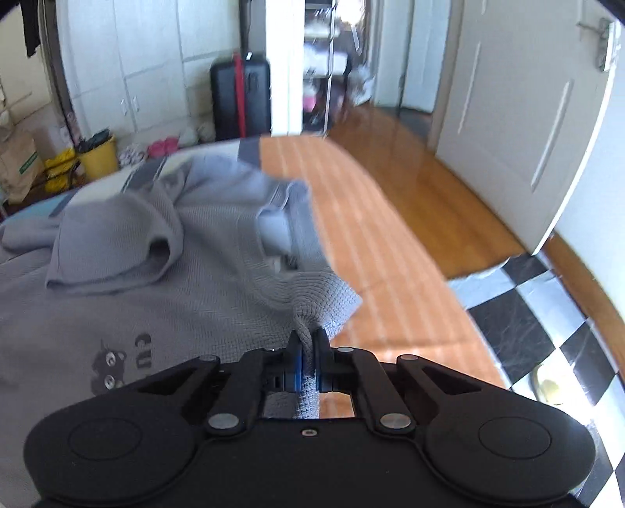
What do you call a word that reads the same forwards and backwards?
A palindrome
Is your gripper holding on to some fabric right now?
Yes, a bit of the shirt's fabric is pinched between my gripper's fingers.
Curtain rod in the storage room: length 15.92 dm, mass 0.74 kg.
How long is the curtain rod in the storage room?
The curtain rod is 15.92 dm long.
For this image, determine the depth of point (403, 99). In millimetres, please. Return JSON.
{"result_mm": 2242}
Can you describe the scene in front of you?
I'm looking across a bed with a striped sheet, where a grey shirt with a small cartoon print is spread out and partly held by my gripper. Behind the bed are white cabinets, a dark suitcase and some items on the floor. On the right, an open door stands by a checkered floor, with a wooden floor leading further back.
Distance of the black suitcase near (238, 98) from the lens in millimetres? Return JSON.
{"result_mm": 851}
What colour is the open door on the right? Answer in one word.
White
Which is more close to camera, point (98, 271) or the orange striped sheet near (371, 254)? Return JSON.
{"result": "point (98, 271)"}
